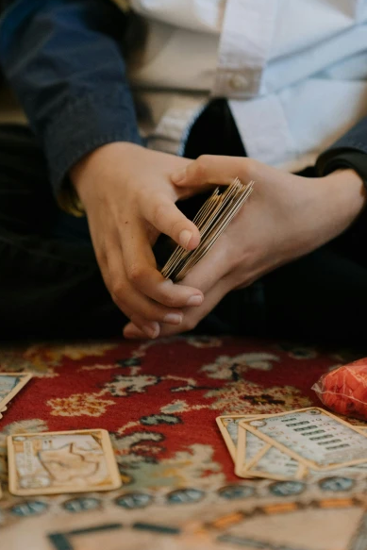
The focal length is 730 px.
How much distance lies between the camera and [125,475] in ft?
1.83

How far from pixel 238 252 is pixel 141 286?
0.11m

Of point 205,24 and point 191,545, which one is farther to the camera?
point 205,24

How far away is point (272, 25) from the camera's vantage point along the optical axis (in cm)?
87

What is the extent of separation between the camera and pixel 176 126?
92cm

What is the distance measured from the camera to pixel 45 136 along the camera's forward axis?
901 millimetres

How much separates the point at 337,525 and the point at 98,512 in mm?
158

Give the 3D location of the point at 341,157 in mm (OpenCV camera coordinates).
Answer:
(176, -132, 813)

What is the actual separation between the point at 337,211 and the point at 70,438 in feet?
1.22

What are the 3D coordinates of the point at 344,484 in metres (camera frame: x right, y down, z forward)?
(0.12, 0.15, 0.54)

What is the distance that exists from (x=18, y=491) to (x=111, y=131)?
44 cm

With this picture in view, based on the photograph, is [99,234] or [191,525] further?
[99,234]

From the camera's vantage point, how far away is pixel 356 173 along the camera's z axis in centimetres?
81

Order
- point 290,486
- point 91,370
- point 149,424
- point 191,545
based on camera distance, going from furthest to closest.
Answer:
point 91,370 > point 149,424 > point 290,486 > point 191,545

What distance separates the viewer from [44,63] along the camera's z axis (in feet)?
3.09

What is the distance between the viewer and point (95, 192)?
79 cm

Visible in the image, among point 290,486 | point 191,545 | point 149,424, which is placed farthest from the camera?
point 149,424

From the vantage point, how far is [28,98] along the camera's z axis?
952 millimetres

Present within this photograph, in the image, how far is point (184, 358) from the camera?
834 mm

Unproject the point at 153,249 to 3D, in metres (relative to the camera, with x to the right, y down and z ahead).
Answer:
(-0.03, -0.03, 0.74)

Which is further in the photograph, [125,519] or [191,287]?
[191,287]

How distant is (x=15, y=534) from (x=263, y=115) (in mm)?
605

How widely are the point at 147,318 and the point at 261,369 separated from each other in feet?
0.53
